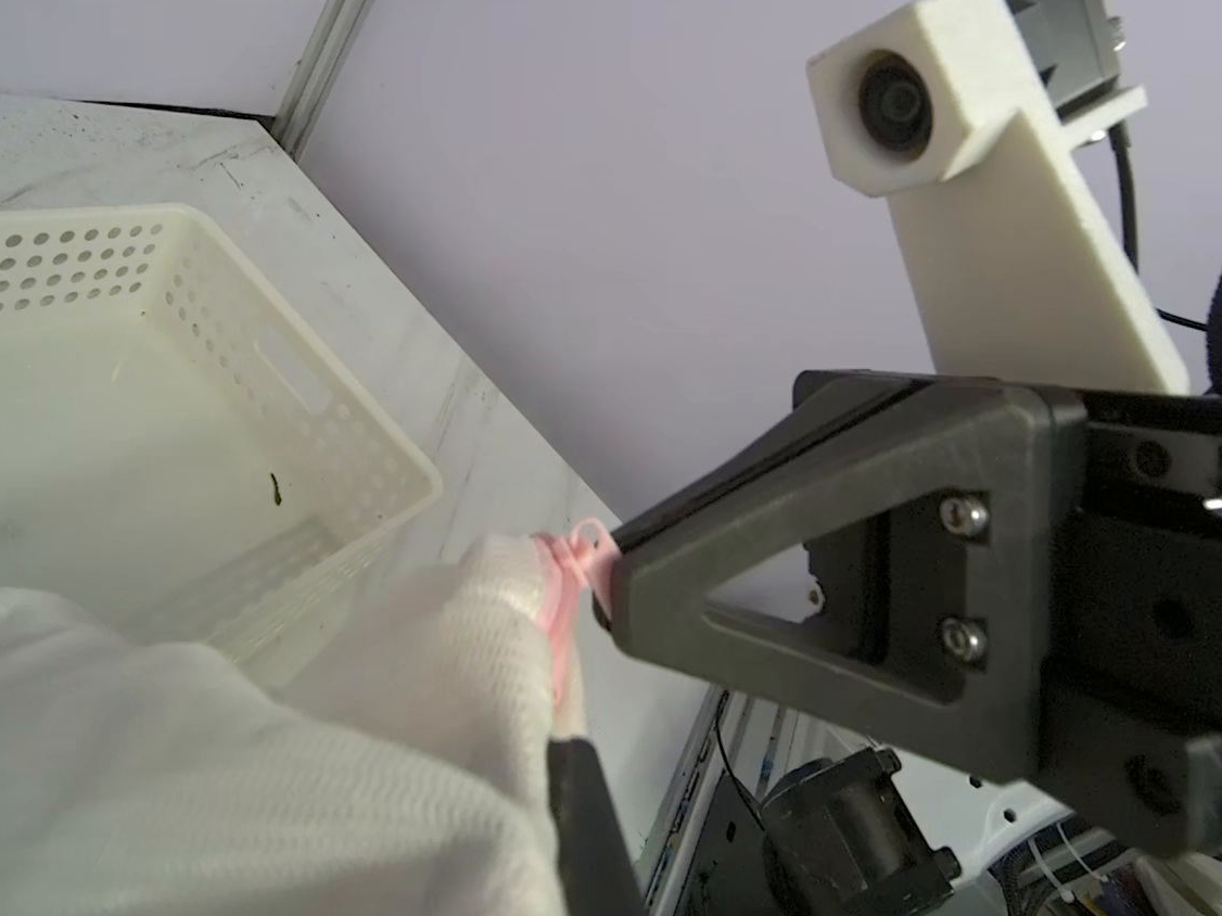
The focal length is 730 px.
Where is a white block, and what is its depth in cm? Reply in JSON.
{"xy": [1018, 199], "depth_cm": 14.2}
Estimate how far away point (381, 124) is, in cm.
81.5
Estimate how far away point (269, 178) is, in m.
0.740
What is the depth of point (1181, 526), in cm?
12.3
